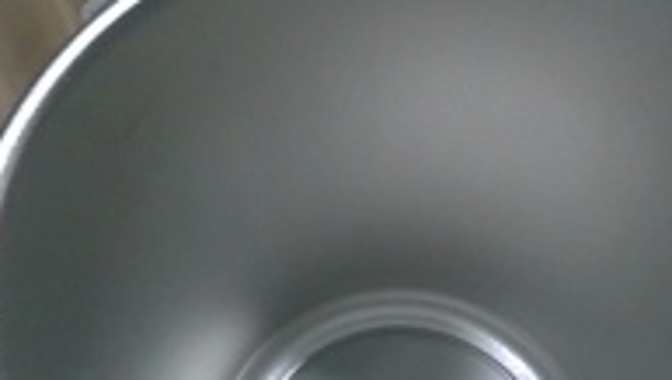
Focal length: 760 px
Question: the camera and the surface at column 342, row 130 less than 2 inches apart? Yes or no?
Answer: No

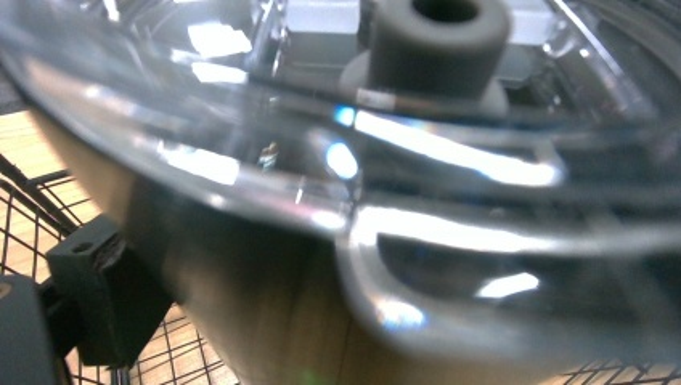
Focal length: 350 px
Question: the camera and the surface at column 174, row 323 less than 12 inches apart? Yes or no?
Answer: Yes

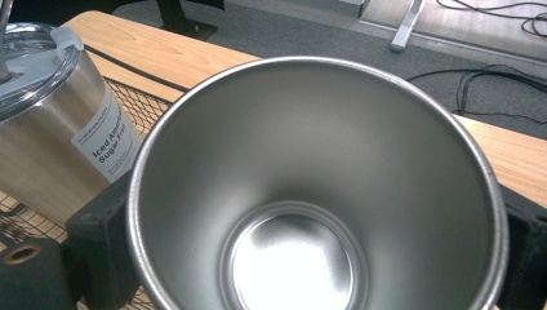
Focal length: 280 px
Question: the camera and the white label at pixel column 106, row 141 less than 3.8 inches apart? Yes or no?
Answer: No

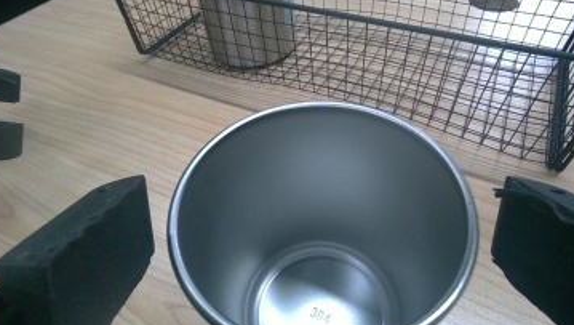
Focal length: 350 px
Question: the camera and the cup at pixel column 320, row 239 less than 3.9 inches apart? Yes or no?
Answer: No

